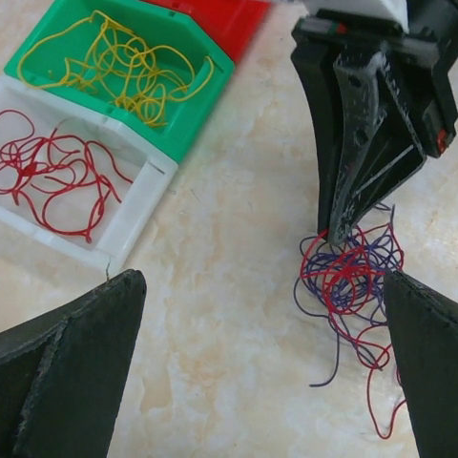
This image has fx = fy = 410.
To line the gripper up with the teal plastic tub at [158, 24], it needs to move 4 inches left.
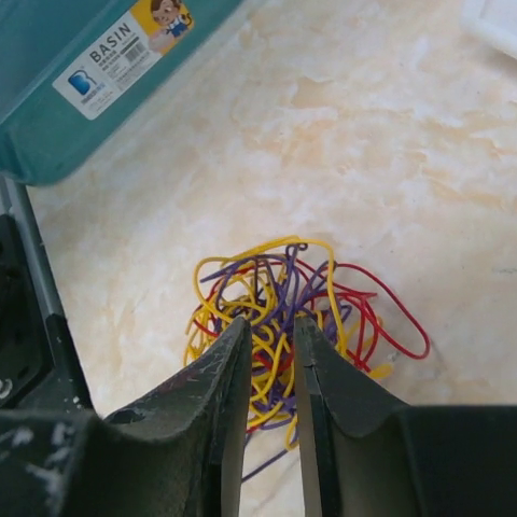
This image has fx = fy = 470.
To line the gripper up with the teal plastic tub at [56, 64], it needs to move 7 inches left.
